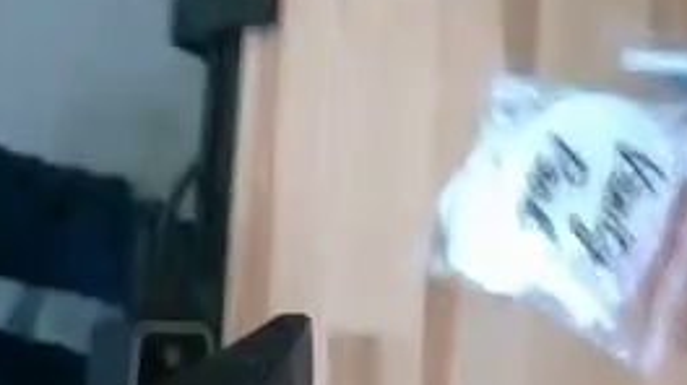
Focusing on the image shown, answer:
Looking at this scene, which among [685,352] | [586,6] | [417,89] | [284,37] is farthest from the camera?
[284,37]

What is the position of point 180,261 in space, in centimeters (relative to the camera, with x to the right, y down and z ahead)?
(-7.0, 3.0, 37.9)

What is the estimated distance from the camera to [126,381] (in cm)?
33.8

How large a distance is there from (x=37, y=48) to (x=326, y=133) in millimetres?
1470

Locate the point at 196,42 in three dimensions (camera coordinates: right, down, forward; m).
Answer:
(-0.069, -0.071, 0.414)

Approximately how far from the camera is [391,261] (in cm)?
34.6

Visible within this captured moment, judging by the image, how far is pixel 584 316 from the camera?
28.7cm

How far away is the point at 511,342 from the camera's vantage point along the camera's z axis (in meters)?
0.32

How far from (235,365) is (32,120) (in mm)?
1695

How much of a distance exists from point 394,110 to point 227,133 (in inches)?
3.39

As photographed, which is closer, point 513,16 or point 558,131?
point 558,131

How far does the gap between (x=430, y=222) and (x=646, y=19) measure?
0.11 meters

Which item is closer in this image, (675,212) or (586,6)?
(675,212)

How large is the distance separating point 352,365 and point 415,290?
0.136 ft

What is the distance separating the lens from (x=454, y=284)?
0.33 meters

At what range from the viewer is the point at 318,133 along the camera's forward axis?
0.37 meters

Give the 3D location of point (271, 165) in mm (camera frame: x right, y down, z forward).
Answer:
(-31, -12, 383)

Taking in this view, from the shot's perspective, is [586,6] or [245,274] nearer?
[586,6]

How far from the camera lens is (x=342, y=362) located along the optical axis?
35.1 centimetres

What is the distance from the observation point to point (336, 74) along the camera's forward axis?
1.224ft

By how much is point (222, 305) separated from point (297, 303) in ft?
0.13

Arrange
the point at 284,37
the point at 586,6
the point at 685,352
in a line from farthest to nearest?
1. the point at 284,37
2. the point at 586,6
3. the point at 685,352

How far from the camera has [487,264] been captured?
300 millimetres
